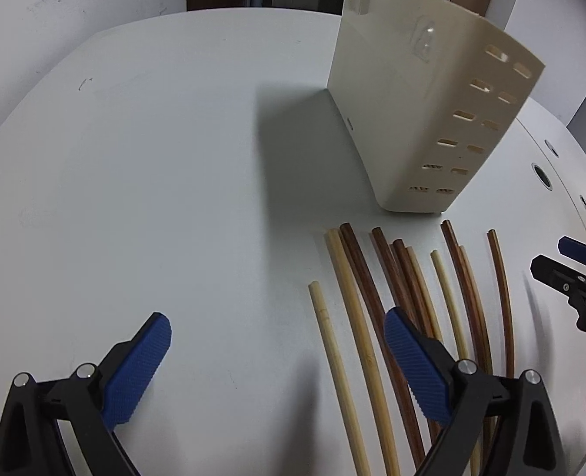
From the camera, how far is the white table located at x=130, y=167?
195 mm
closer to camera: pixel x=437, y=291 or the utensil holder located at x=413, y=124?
the utensil holder located at x=413, y=124
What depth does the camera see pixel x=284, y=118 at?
249 mm
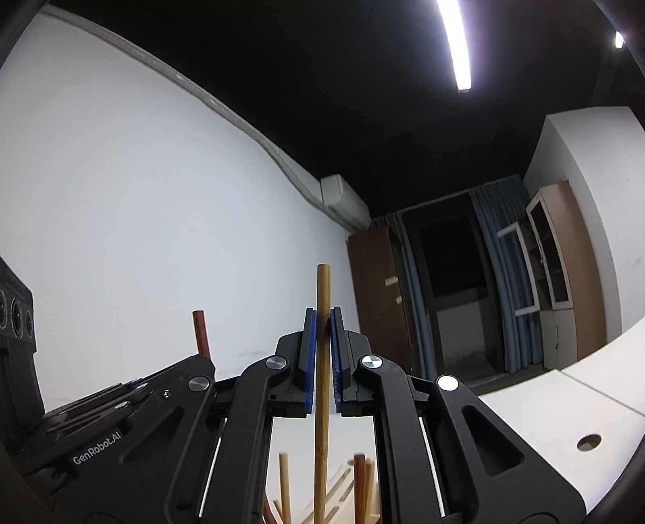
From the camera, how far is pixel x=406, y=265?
2951 mm
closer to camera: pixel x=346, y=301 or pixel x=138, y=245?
pixel x=138, y=245
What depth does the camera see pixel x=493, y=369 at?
2279 mm
